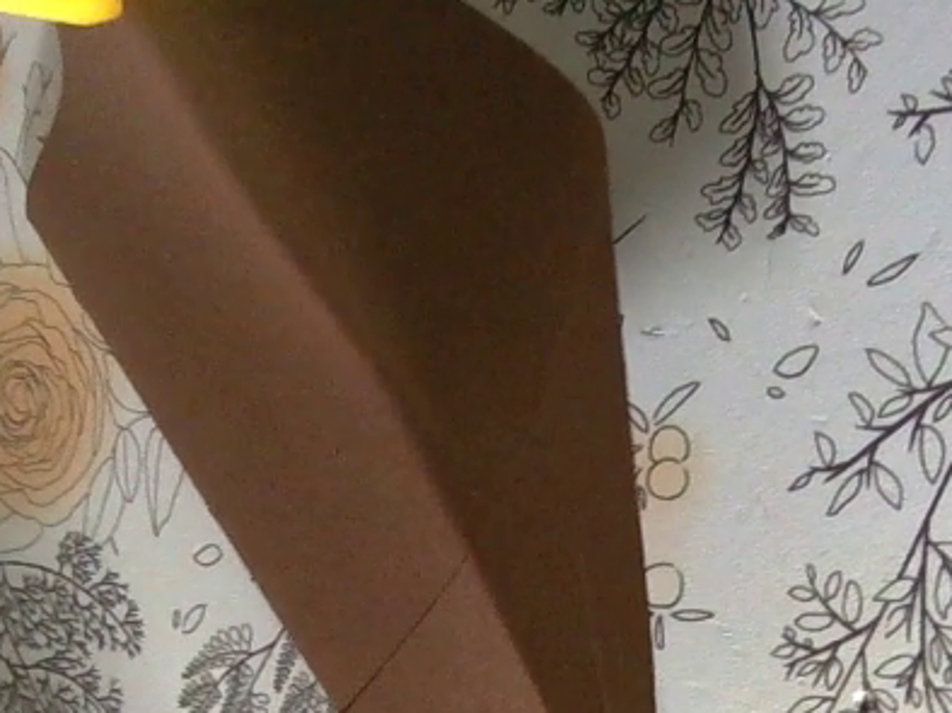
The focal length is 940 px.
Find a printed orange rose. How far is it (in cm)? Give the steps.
Pixel: (22, 383)
Opposite edges: (16, 267), (35, 515)
Size in pixels = √((35 - 16)² + (515 - 267)²) = 249 px
Physical size ≈ 4.1 cm
Depth = focal length × physical size / size in pixels = 940 × 4.1 / 249 = 15.5 cm
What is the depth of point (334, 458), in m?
0.126
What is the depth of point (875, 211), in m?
0.102
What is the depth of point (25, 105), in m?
0.150
